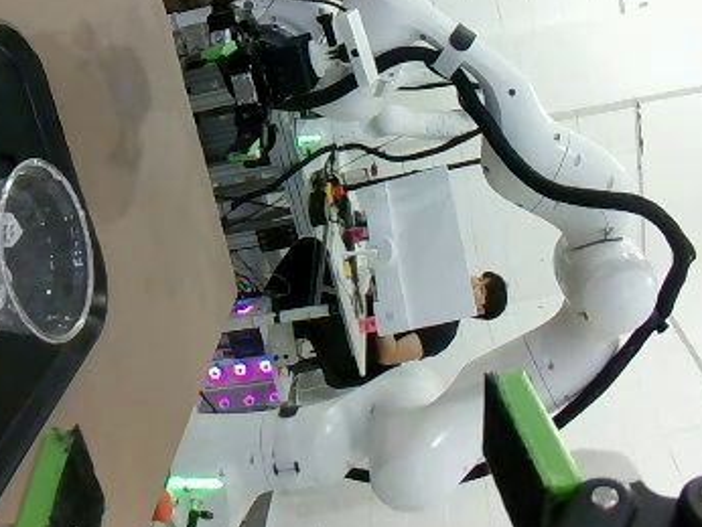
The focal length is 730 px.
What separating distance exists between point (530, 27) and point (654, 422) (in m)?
2.136

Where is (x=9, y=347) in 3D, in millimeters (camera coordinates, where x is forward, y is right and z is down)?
(470, -237, 62)

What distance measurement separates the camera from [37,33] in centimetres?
55.0

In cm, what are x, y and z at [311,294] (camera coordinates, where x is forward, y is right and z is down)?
(300.5, -16.0, 13.1)

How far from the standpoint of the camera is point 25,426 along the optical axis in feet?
1.533

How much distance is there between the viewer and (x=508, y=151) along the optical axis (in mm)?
830

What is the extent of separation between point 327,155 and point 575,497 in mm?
2744

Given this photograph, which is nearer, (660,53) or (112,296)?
(112,296)

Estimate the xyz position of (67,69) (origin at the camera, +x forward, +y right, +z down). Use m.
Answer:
(0.604, -0.252, -0.173)

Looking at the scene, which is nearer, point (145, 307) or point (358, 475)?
point (145, 307)

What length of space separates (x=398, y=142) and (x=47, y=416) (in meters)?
2.467

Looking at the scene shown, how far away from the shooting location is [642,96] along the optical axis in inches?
150.22

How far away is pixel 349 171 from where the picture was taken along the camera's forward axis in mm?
3226

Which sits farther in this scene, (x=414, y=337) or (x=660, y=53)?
(x=660, y=53)

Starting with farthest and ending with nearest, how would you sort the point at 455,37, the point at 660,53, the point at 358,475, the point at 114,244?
the point at 660,53 > the point at 358,475 > the point at 455,37 > the point at 114,244

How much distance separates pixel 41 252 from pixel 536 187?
23.46 inches

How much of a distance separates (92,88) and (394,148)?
7.435 feet

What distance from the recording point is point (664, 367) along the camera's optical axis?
3.500 meters

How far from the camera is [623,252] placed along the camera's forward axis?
84.7cm

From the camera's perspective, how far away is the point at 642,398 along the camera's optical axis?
131.87 inches

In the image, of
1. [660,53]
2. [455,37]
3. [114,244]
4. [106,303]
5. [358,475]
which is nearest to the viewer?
[106,303]

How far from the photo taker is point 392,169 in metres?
3.204

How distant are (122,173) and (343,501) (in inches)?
113.94
